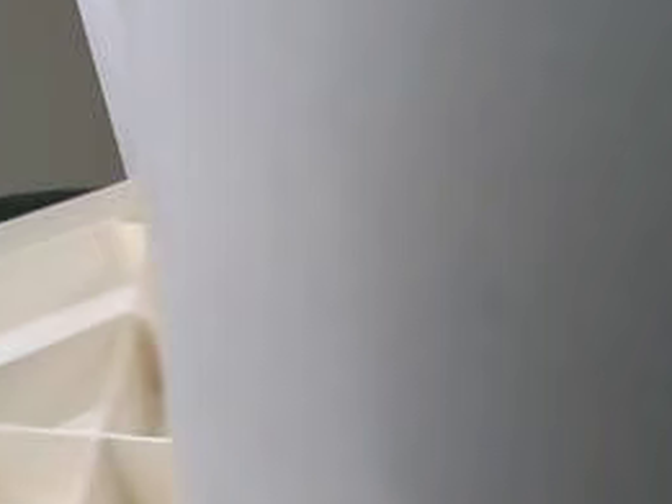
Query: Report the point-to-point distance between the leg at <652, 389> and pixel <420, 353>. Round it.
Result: about 1 cm
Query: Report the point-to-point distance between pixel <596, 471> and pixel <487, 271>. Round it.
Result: about 1 cm
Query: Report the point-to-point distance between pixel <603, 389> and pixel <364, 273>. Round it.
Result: about 1 cm
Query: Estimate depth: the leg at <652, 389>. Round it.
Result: about 4 cm
